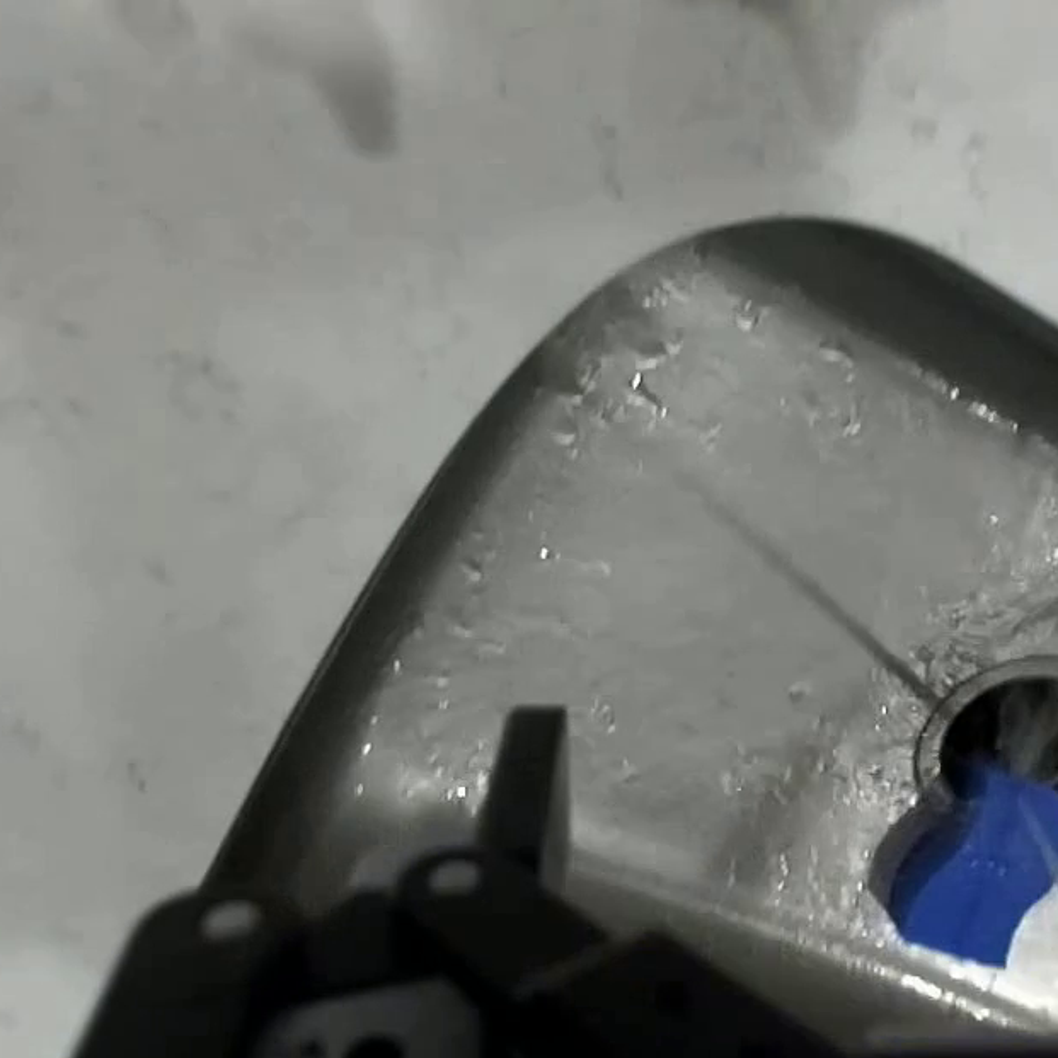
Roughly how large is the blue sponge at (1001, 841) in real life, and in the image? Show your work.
True size ~ 11.1 cm
Opposite edges: (929, 946), (1042, 784)
Apparent size = sqrt((1042 - 929)**2 + (946 - 784)**2) = 198 px
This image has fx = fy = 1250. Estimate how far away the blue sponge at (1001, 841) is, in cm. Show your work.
Depth = focal length * true size / apparent size = 1250 * 11.1 / 198 = 70.1 cm
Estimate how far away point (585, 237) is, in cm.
28.0
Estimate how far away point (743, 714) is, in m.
0.628
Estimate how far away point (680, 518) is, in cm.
55.6
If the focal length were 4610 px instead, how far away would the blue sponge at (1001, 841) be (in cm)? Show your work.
Depth = focal length * true size / apparent size = 4610 * 11.1 / 198 = 258.4 cm
